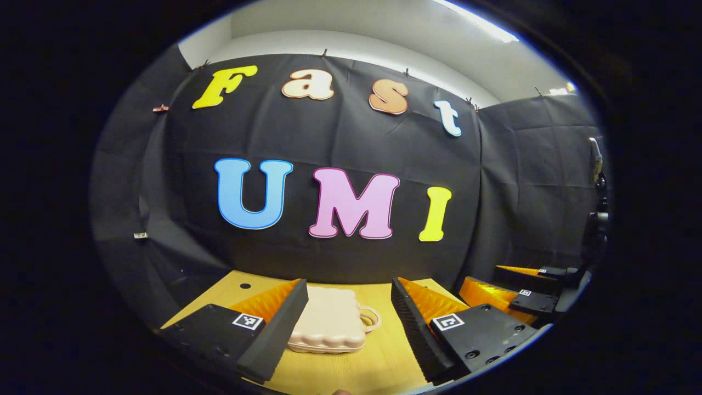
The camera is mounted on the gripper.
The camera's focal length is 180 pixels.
Input: Length of the straight line joining the spot at pixel (227, 191) and the spot at pixel (482, 212)? In meters, please. Reply in plain English.
Output: I'd say 1.306m.
Input: how much deeper in the frame is the spot at pixel (437, 275) than the spot at pixel (282, 218)
In meters, please. Reply in plain English.
Output: Approximately 0.253m.
Input: Is it the spot at pixel (227, 191) or the spot at pixel (501, 209) that's farther from the camera? Reply in plain English.
Output: That's the spot at pixel (501, 209).
Input: Give me the range from the camera to the spot at pixel (479, 230). In meters, please. Reply in plain English.
Output: The spot at pixel (479, 230) sits about 0.860m away.
Input: Give me the depth of the spot at pixel (482, 212). In meters, please. Reply in plain English.
Output: 0.876m from the camera.
Input: Is the spot at pixel (395, 212) at less than 1m from the camera? Yes or no?
Output: yes
